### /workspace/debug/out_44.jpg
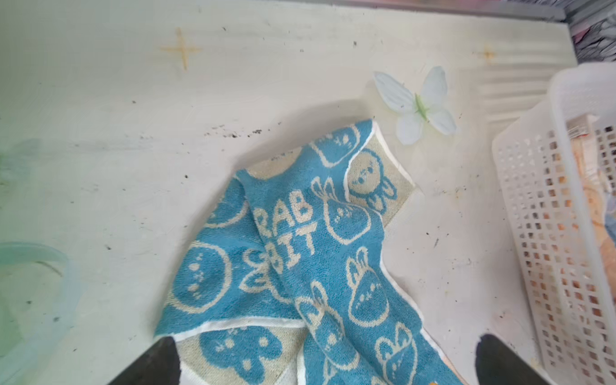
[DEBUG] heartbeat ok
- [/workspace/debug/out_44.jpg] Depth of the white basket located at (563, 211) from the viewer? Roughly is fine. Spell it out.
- two hundred seventy-two millimetres
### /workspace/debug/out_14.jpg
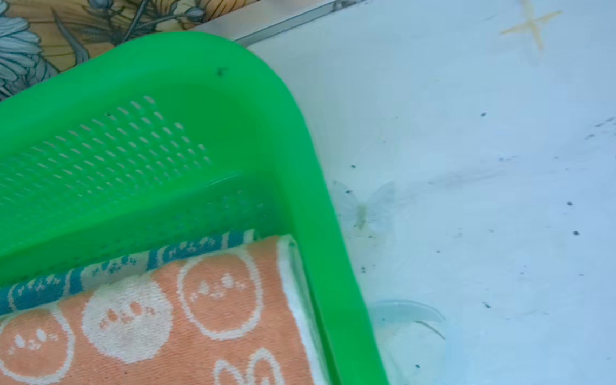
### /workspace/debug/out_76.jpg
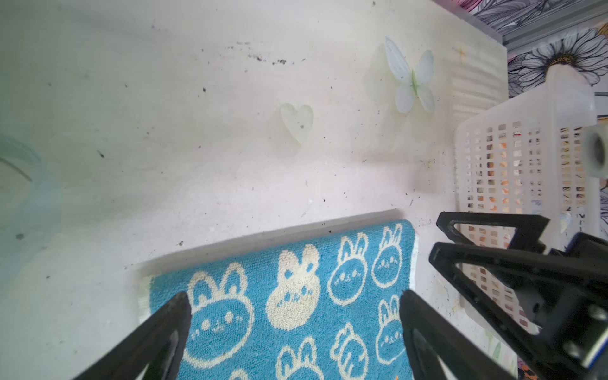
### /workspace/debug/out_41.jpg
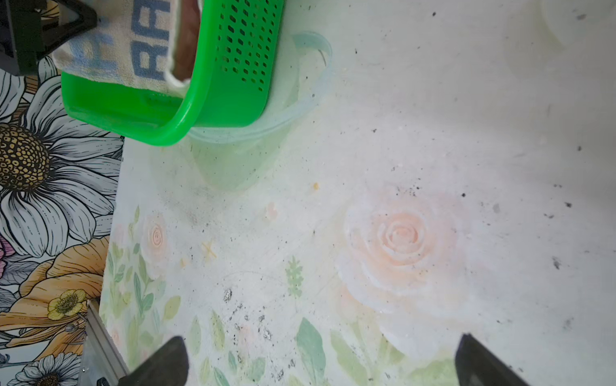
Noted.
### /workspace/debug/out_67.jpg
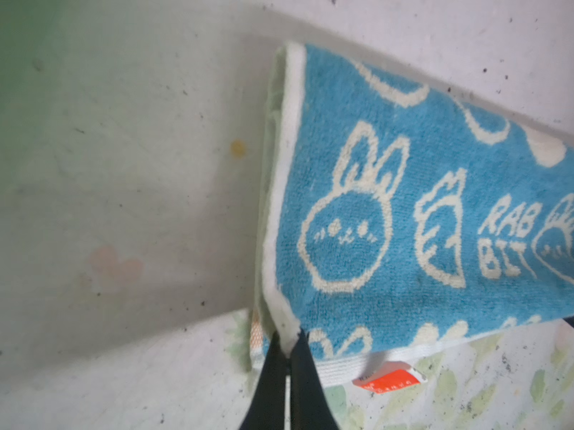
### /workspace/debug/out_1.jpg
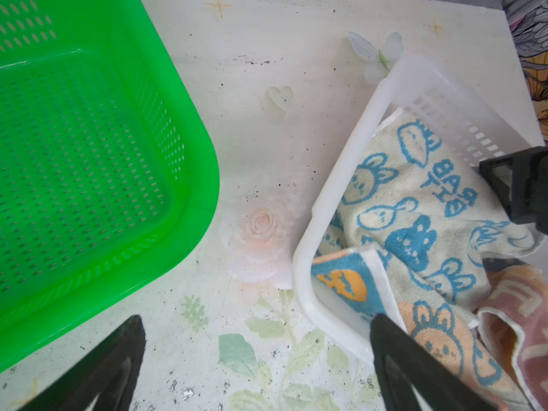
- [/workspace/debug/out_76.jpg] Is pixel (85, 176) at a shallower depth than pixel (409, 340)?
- no
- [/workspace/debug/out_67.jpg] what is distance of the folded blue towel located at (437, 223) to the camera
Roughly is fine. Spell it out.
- one hundred twenty-two millimetres
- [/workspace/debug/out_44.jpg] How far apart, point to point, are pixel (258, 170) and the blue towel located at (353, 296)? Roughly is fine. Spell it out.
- one hundred thirty-one millimetres
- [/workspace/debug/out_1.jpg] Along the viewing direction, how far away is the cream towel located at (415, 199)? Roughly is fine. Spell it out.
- two hundred forty-two millimetres
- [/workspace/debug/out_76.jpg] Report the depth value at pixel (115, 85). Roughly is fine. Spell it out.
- one hundred twenty-six millimetres
